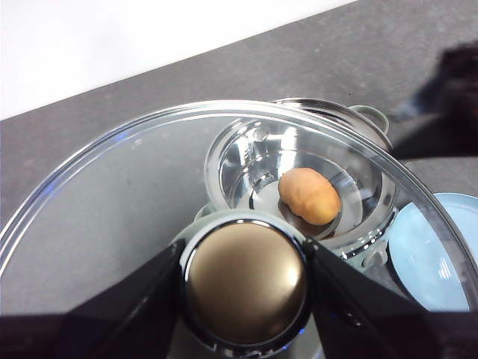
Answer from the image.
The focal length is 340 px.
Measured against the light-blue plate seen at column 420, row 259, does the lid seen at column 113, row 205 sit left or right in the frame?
left
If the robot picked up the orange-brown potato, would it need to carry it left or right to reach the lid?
left
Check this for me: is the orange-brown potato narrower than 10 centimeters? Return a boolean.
true
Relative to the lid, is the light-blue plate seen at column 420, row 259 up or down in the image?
down
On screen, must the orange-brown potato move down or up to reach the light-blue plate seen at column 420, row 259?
down
